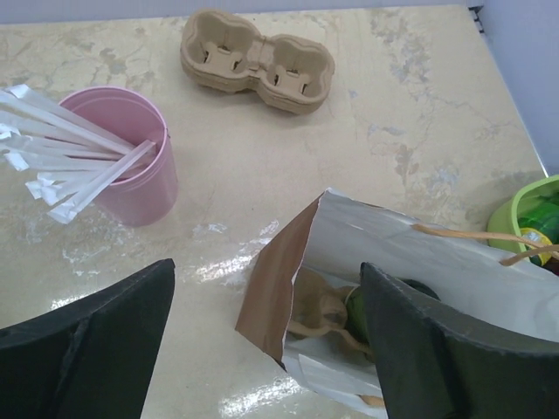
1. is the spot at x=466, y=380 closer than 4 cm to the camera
nope
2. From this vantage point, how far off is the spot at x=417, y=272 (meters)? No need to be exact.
Depth: 0.34 m.
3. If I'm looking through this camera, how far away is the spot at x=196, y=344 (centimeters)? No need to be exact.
Depth: 42 cm.
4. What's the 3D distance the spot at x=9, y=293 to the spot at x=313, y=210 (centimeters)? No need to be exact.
The distance is about 39 cm.
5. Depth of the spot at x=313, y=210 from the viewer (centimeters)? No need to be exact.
Approximately 22 cm.
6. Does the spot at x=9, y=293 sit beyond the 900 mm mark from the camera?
nope
